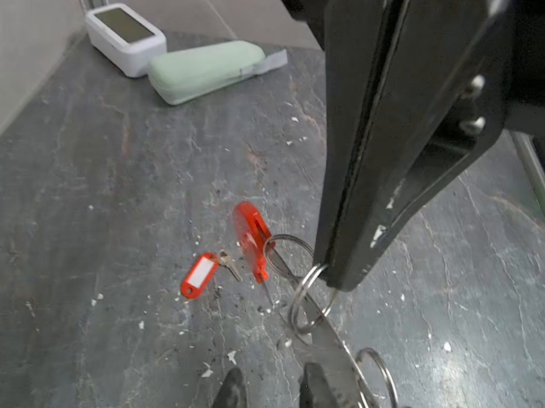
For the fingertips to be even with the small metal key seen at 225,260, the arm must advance 25 cm.
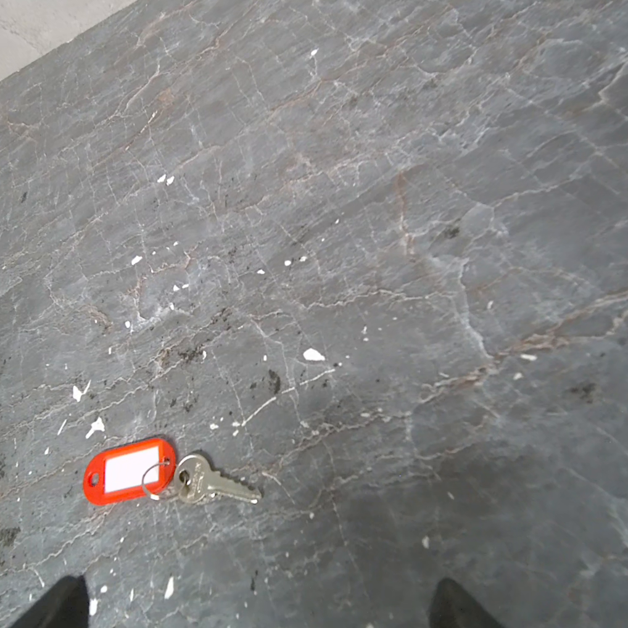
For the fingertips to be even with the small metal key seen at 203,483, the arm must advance 7 cm.
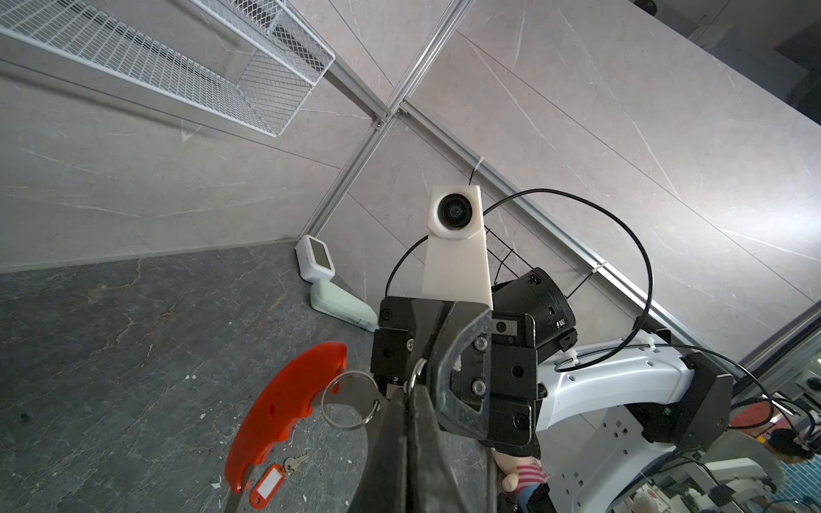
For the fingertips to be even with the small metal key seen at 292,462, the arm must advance 16 cm.
